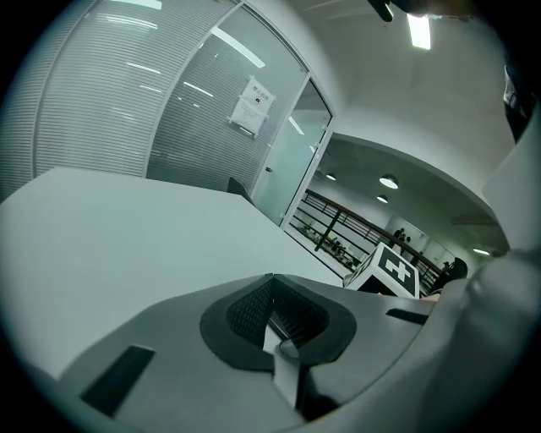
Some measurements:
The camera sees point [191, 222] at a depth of 31 cm.
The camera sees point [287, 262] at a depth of 38 cm.
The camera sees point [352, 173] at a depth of 539 cm.
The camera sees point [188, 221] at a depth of 31 cm.
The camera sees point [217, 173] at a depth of 123 cm.
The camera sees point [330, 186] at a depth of 663 cm.
